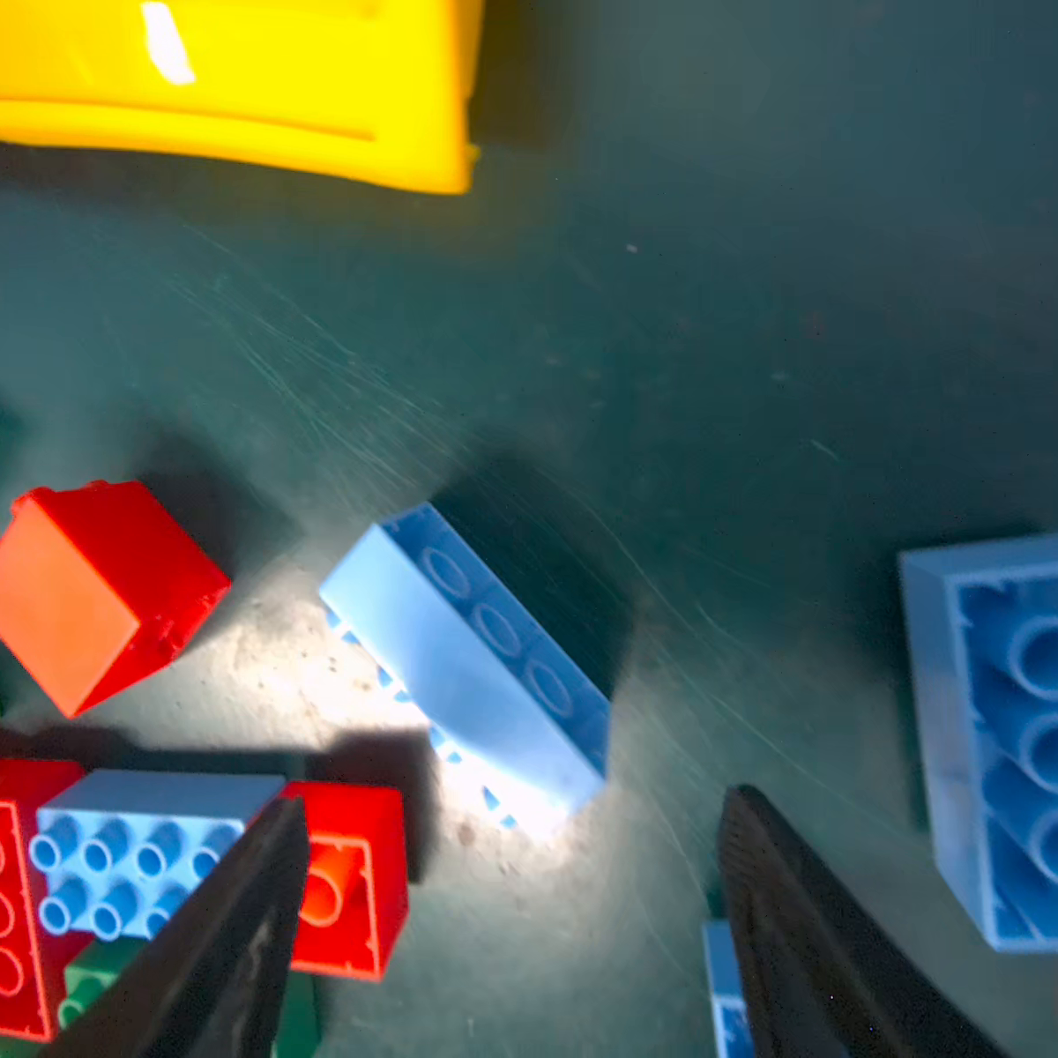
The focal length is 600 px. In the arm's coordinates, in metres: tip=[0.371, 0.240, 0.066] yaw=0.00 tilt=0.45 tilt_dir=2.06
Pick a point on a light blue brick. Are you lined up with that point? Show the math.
Light blue brick: at (467, 659)
Going straight down, the gripper lands at: (503, 771)
Offset right in the picture: about -0.007 m
Offset up in the picture: about 0.019 m
Picture right, in the arm's axes = (cos(yaw), sin(yaw)) = (cos(0.00), sin(0.00)) = (1.000, 0.000)
Picture up, in the arm's axes = (-sin(yaw), cos(yaw)) = (0.000, 1.000)
Move = offset right * picture right + offset up * picture up = -0.007 * (1.000, 0.000) + 0.019 * (0.000, 1.000) = (-0.007, 0.019) m
Target = tip + move = (0.371, 0.240) + (-0.007, 0.019) = (0.364, 0.259) m
Distance to move = sqrt((-0.007)^2 + 0.019^2) = 0.02025 m
Lined up (within 0.02 m)? 0.02025 >= 0.02, so no
